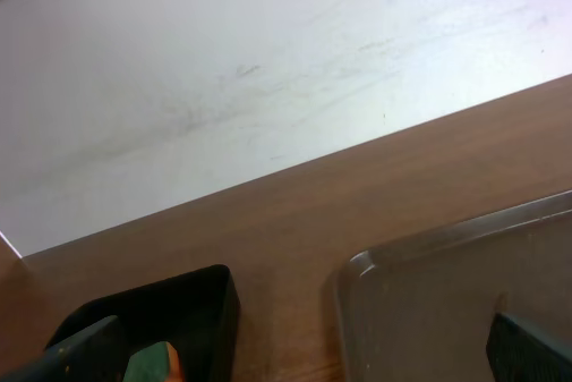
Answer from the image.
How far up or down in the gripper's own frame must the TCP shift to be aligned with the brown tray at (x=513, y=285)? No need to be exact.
11 centimetres down

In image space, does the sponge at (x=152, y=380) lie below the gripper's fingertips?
Yes

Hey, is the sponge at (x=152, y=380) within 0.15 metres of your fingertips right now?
No

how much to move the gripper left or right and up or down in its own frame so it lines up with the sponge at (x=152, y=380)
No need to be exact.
13 centimetres left, 18 centimetres down

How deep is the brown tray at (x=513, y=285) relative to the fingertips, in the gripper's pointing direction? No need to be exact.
16 centimetres

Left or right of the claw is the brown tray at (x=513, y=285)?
Right

